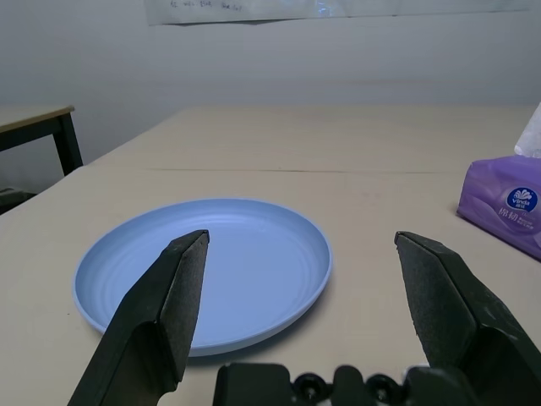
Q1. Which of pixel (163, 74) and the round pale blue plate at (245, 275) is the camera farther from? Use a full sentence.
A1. Ranking pixel (163, 74) and the round pale blue plate at (245, 275) by depth, the farther comes out as pixel (163, 74).

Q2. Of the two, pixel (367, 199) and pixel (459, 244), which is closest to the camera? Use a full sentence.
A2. From the camera's viewpoint, the closer of pixel (367, 199) and pixel (459, 244) is pixel (459, 244).

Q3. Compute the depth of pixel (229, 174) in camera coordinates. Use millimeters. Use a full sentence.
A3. Pixel (229, 174) is at a depth of 478 mm.

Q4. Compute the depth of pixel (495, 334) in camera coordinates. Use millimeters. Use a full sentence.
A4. Relative to the camera, pixel (495, 334) sits at a depth of 70 mm.

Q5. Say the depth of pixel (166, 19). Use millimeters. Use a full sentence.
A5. The depth of pixel (166, 19) is 1339 mm.

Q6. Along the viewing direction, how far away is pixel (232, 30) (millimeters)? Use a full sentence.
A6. From where the picture was taken, pixel (232, 30) is about 1346 mm away.

